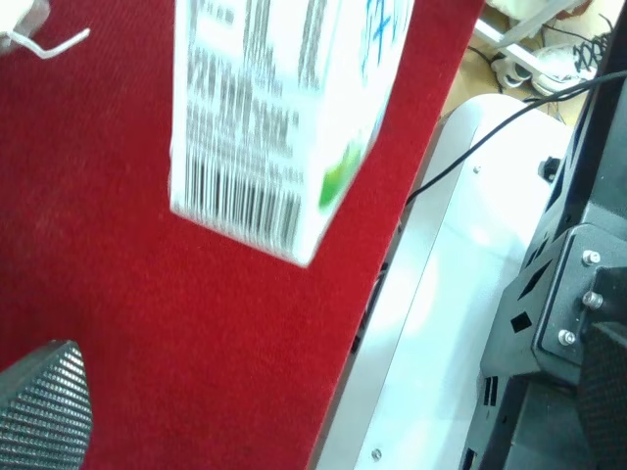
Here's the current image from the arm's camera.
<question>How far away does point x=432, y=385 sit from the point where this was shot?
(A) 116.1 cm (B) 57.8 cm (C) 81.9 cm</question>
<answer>B</answer>
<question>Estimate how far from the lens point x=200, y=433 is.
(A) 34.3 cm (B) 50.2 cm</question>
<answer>A</answer>
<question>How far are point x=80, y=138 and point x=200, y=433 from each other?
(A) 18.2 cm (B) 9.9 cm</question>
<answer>A</answer>
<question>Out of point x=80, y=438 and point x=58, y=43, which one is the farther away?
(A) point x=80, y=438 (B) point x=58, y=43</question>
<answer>B</answer>
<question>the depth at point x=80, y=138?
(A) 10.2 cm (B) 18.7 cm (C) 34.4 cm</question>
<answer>C</answer>
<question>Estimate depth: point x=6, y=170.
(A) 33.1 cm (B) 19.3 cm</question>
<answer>A</answer>
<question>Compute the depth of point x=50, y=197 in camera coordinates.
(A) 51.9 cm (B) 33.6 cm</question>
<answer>B</answer>
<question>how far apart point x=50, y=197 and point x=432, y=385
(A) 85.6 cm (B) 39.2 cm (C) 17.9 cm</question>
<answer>B</answer>
